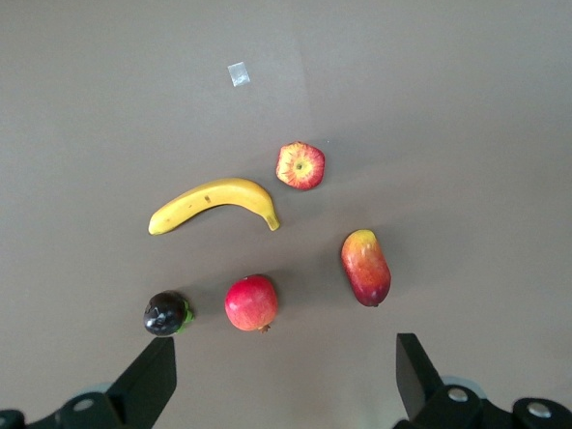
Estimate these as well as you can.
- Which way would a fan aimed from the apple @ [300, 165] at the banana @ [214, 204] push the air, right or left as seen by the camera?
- Left
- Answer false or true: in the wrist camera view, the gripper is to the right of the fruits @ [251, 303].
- True
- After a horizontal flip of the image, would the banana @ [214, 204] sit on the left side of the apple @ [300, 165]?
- No
